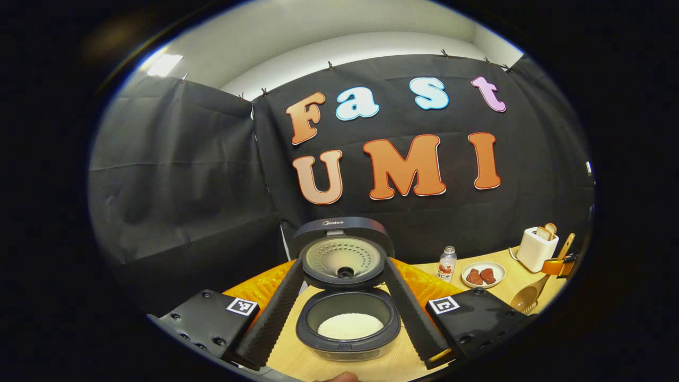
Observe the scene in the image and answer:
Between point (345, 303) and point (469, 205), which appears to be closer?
point (345, 303)

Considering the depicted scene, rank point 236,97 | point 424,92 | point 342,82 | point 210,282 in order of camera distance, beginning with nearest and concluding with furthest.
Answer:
point 210,282 < point 424,92 < point 342,82 < point 236,97

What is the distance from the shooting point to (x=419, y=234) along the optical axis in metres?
0.74

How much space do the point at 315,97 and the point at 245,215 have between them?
36.84 inches

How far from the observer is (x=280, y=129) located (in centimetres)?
108.0

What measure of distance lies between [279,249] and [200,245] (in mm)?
629

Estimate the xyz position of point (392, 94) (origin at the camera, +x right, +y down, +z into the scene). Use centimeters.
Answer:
(28.0, -58.0, 72.1)

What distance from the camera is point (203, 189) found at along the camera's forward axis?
0.65 metres

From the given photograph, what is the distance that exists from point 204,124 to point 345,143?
0.87 m

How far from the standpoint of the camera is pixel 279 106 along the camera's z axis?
1.07 metres

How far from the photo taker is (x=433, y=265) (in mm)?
657

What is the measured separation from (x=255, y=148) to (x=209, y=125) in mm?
438

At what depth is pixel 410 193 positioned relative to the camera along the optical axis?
0.75 metres

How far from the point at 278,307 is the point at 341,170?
2.804 ft

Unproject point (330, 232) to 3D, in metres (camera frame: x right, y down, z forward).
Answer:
(-0.016, 0.086, 0.312)

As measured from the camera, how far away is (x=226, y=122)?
88.5 cm

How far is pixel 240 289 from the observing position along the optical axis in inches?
3.29

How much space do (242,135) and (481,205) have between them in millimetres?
1553

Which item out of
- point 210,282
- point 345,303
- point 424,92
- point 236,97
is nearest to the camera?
point 345,303

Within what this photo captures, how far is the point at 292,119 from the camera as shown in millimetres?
1028

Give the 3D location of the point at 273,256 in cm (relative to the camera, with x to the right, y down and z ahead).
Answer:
(-44.7, 49.9, 101.5)

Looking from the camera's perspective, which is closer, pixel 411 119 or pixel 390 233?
pixel 411 119

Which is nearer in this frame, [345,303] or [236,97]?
[345,303]
